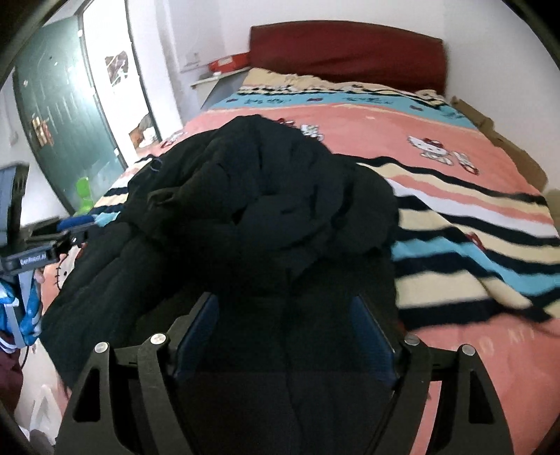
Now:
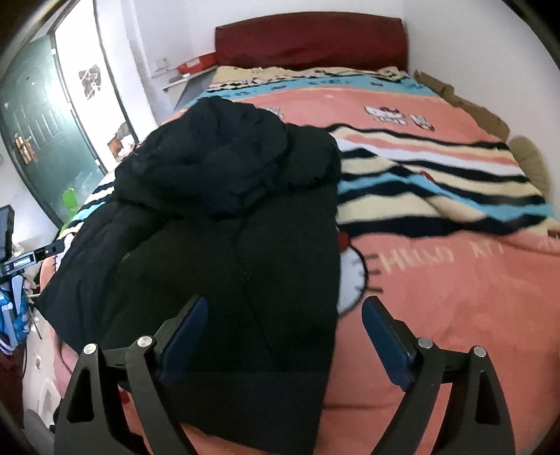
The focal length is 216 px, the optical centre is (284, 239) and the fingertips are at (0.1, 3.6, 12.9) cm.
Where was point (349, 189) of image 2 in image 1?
[405, 257]
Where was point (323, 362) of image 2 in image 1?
out of view
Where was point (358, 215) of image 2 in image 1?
[417, 299]
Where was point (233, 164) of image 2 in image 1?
[281, 225]
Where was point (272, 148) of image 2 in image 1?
[328, 203]
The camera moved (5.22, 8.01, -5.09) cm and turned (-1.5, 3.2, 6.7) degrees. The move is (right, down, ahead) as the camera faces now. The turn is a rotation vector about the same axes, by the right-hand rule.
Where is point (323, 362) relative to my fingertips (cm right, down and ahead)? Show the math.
Match in image 1: out of view, so can't triangulate
Estimated depth ≈ 14.6 cm
Right of the camera ≈ 3.0 cm
Down from the camera ≈ 9.5 cm
From the fingertips = (right, down, depth) - fingertips = (3.0, 9.5, 14.6) - (0.1, 3.6, 12.9) = (2.9, 5.9, 1.7) cm
Is that point where the fingertips would close? no
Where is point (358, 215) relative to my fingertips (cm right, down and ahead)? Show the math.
Match in image 1: (417, 299)
Lens distortion: too large to triangulate
Estimated depth ≈ 28.2 cm
Right of the camera ≈ 10.1 cm
Down from the camera ≈ -3.2 cm
From the fingertips = (right, down, depth) - fingertips = (10.1, -3.2, 28.2) - (0.1, 3.6, 12.9) = (10.0, -6.8, 15.3) cm
Is that point where the fingertips would close? no
